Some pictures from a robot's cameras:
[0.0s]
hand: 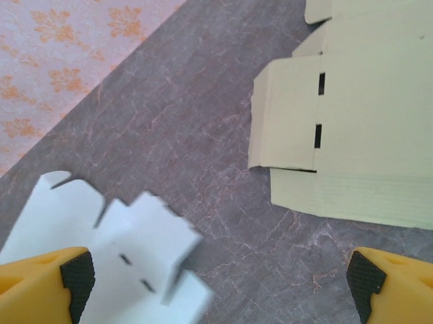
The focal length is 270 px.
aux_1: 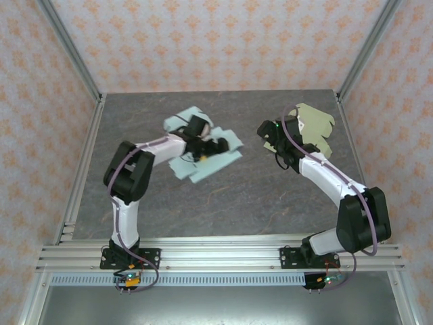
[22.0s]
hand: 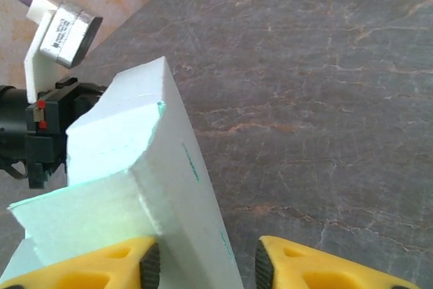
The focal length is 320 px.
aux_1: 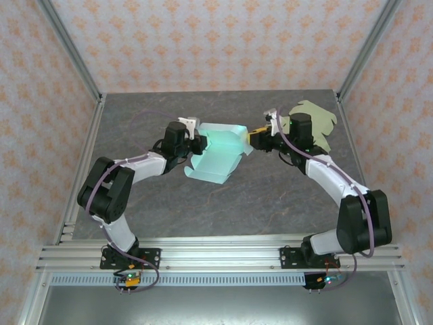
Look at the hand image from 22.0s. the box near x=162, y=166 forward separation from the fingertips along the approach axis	0.015 m.
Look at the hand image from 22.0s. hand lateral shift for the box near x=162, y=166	0.014 m left.
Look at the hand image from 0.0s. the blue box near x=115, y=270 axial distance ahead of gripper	0.160 m.
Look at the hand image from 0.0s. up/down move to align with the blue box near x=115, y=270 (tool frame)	0.188 m down.
